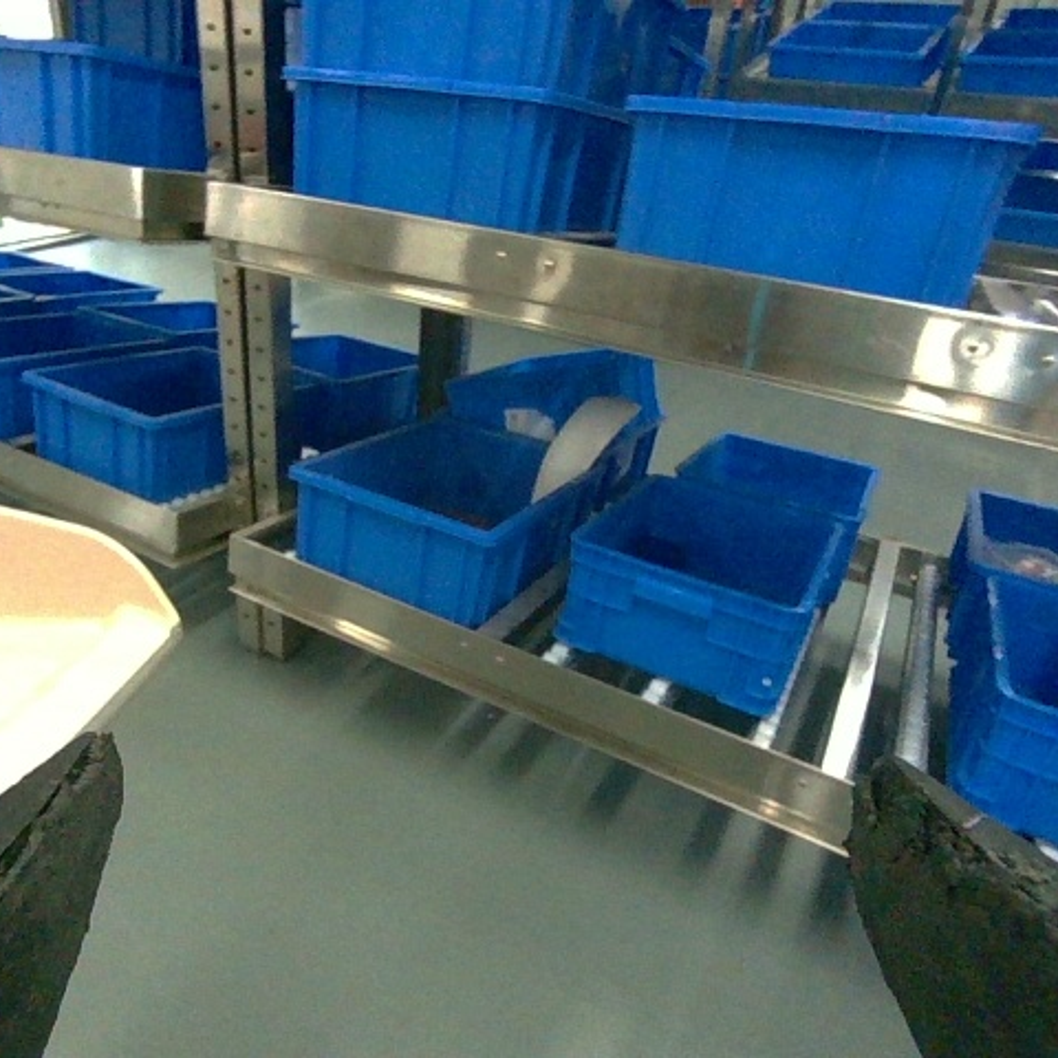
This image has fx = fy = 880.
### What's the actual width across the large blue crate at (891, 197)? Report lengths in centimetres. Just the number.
15.3

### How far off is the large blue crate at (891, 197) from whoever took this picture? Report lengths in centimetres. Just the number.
80.5

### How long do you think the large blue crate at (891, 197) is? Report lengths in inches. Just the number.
13.2

